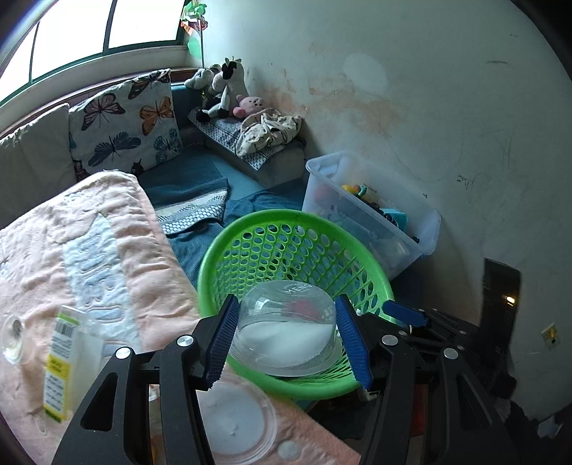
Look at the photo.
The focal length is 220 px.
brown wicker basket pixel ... Not found
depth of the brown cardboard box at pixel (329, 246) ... Not visible
less depth (pixel (285, 56) vs pixel (370, 242)) ... Pixel (370, 242)
estimated depth of the green perforated basket at pixel (286, 228) ... 37 centimetres
